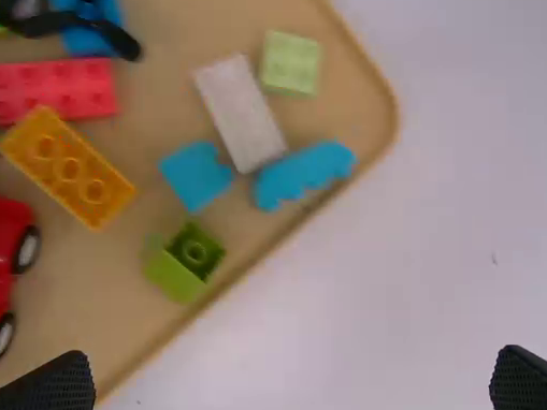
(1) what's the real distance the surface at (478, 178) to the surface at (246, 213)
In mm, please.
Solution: 173
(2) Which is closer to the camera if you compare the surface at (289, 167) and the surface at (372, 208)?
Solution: surface at (289, 167)
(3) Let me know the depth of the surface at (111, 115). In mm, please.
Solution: 250
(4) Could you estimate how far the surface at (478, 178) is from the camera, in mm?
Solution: 302
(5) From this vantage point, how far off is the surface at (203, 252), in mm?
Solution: 240
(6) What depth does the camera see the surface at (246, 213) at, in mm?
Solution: 265
